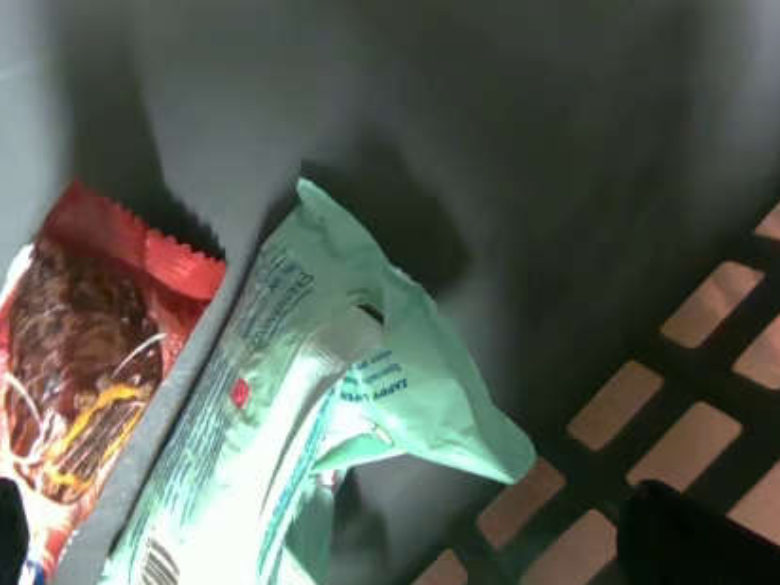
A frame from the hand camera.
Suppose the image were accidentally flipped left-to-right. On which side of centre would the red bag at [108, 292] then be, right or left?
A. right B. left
A
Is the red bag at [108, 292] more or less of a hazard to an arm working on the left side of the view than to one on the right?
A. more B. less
A
